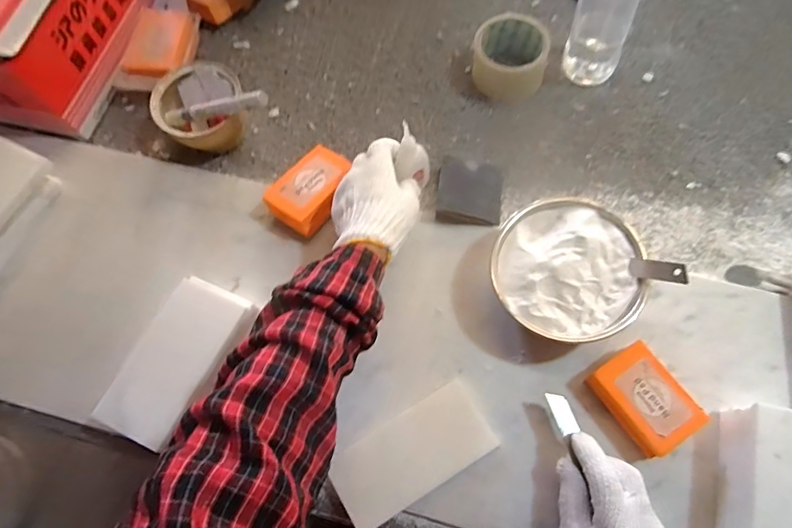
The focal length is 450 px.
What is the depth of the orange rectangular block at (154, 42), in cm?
56.8
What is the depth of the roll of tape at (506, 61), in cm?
54.6
